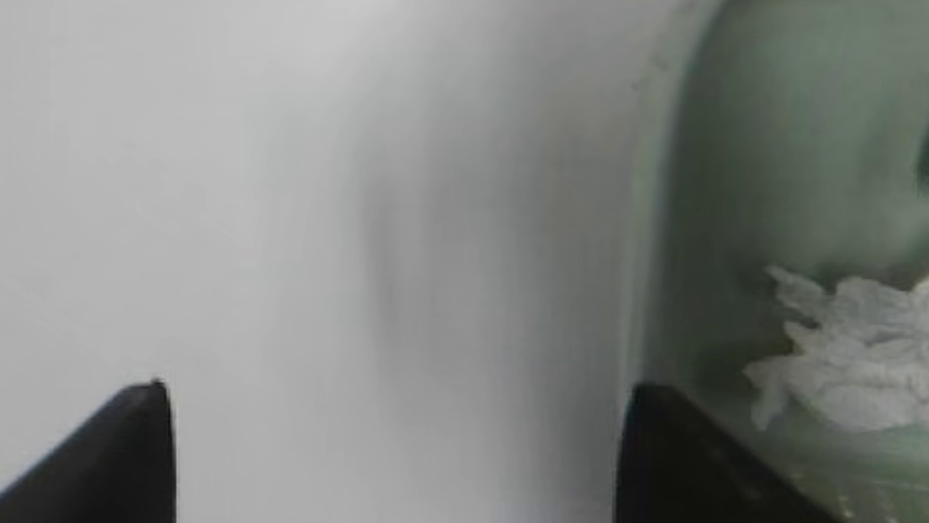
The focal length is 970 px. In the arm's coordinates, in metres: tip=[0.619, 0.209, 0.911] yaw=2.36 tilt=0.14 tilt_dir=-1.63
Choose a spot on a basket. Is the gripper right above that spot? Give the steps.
Basket: at (767, 111)
Going straight down, the gripper lands at: (430, 185)
Offset right in the picture ≈ 0.081 m
Offset up in the picture ≈ 0.022 m
Picture right, in the arm's axes = (cos(yaw), sin(yaw)) = (cos(2.36), sin(2.36)) = (-0.710, 0.704)
Picture up, in the arm's axes = (-sin(yaw), cos(yaw)) = (-0.704, -0.710)
Move = offset right * picture right + offset up * picture up = 0.081 * (-0.710, 0.704) + 0.022 * (-0.704, -0.710) = (-0.073, 0.041) m
Target = tip + move = (0.619, 0.209) + (-0.073, 0.041) = (0.546, 0.250) m
Distance to move = sqrt((-0.073)^2 + 0.041^2) = 0.084 m
Lined up (within 0.02 m)? 0.084 >= 0.02, so no
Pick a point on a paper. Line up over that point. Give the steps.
Paper: at (886, 351)
Going straight down, the gripper lands at: (430, 185)
Offset right in the picture ≈ 0.116 m
Offset up in the picture ≈ -0.039 m
Picture right, in the arm's axes = (cos(yaw), sin(yaw)) = (cos(2.36), sin(2.36)) = (-0.710, 0.704)
Picture up, in the arm's axes = (-sin(yaw), cos(yaw)) = (-0.704, -0.710)
Move = offset right * picture right + offset up * picture up = 0.116 * (-0.710, 0.704) + (-0.039) * (-0.704, -0.710) = (-0.055, 0.109) m
Target = tip + move = (0.619, 0.209) + (-0.055, 0.109) = (0.564, 0.318) m
Distance to move = sqrt((-0.055)^2 + 0.109^2) = 0.122 m
Lined up before the move (within 0.02 m)? 0.122 >= 0.02, so no
